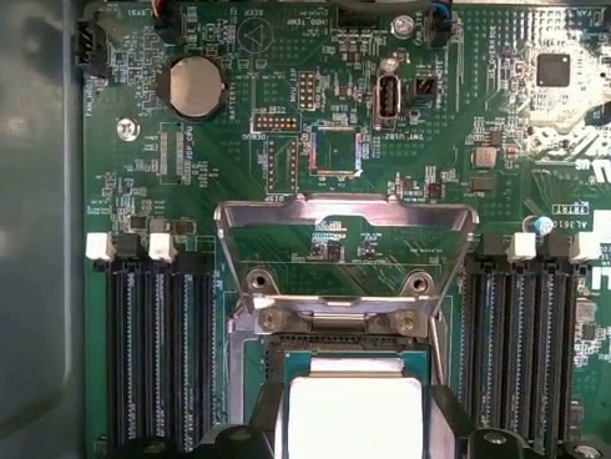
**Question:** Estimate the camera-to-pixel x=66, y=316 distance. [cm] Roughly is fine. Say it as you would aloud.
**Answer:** seventeen centimetres

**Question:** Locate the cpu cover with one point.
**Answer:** x=346, y=206

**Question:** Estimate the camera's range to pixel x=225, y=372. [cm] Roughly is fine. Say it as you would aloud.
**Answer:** seventeen centimetres

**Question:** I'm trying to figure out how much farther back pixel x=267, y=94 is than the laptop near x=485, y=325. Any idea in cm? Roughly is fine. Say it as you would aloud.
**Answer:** not found

